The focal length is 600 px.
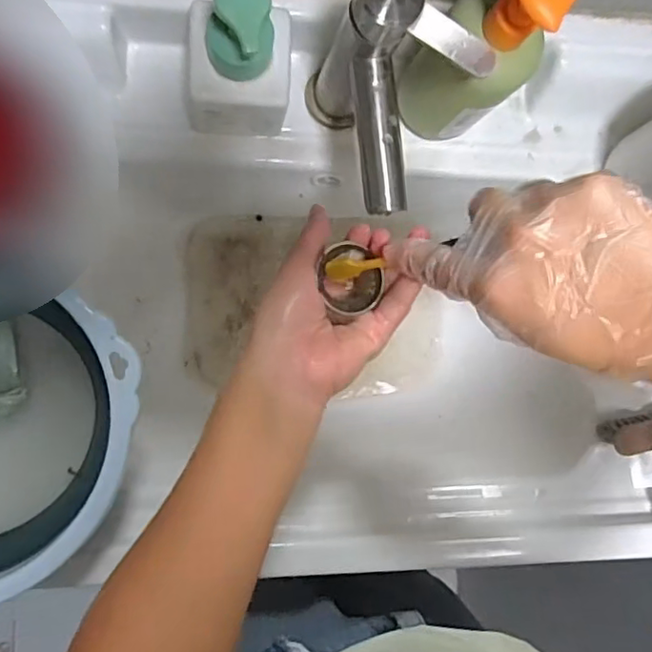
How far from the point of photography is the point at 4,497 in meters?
0.440

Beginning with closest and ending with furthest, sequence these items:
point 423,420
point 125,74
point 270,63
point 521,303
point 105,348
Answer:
point 521,303
point 105,348
point 270,63
point 125,74
point 423,420

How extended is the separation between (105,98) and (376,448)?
1.332 feet

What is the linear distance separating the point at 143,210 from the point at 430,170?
268 mm

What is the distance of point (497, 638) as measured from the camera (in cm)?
42.3

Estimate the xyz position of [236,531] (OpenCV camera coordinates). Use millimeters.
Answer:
(-45, 105, 303)

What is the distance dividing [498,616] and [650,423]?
1.121 feet

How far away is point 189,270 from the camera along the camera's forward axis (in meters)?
0.604

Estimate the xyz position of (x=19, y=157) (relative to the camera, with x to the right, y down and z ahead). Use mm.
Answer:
(-238, -131, 457)

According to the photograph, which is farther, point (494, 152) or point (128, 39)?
point (494, 152)

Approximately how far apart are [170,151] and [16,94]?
137 mm

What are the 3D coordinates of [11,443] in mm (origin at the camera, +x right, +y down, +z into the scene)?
(-237, 89, 445)

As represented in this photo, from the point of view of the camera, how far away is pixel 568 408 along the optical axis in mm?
560

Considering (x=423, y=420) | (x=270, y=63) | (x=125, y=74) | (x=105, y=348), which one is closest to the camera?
(x=105, y=348)

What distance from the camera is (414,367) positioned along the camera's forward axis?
25.26 inches

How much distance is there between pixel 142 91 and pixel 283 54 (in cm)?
14.1

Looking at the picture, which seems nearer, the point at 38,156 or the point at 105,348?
the point at 105,348

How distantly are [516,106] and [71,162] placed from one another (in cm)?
39.1

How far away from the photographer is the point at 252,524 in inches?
12.11

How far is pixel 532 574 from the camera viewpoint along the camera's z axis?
0.707m

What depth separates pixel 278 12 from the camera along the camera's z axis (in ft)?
1.412

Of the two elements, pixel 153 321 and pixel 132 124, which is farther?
pixel 153 321

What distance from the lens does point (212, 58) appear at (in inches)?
16.63
